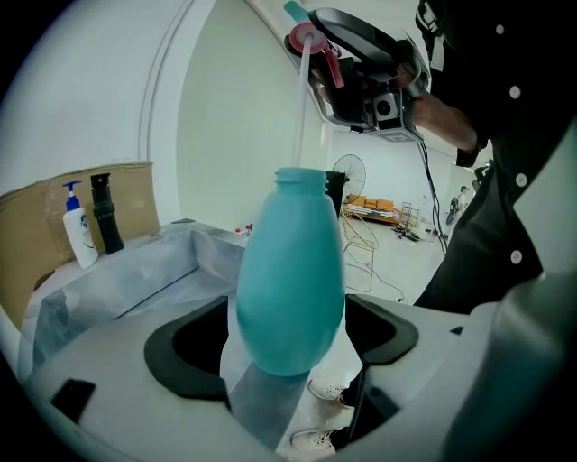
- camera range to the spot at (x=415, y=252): 1.961 m.
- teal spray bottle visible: Yep.
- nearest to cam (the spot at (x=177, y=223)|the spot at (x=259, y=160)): The spot at (x=177, y=223).
